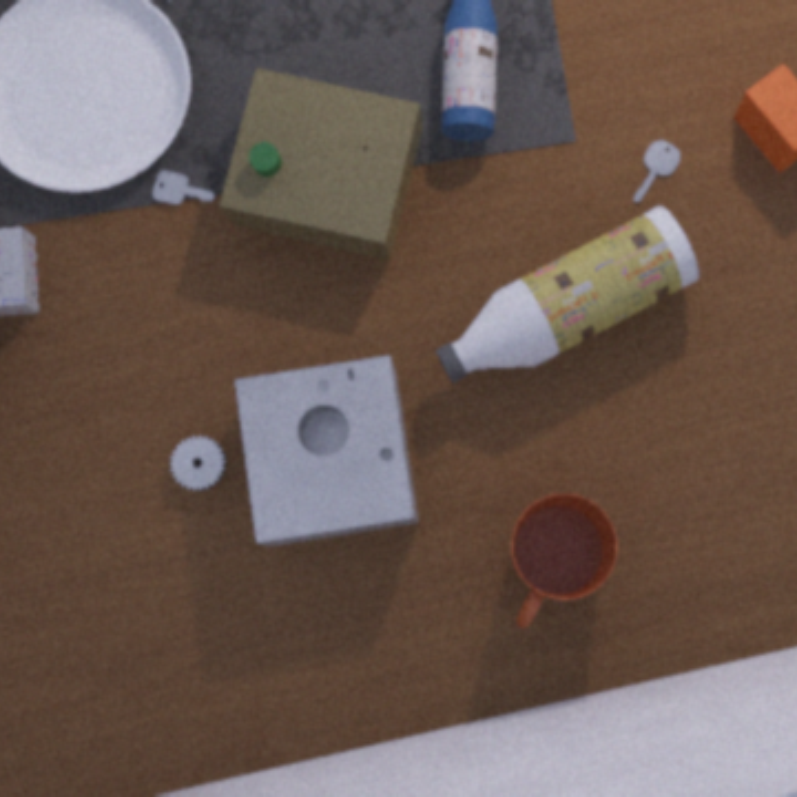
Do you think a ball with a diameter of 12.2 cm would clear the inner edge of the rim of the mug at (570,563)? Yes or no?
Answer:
No.
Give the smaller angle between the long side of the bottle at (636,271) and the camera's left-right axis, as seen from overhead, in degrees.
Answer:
About 28 deg.
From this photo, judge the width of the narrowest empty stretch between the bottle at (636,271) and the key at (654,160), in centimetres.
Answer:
About 2.7 cm.
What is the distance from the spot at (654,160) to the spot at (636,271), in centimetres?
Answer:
About 12.8 cm.
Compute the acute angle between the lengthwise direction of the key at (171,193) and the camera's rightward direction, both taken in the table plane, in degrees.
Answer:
About 15 deg.
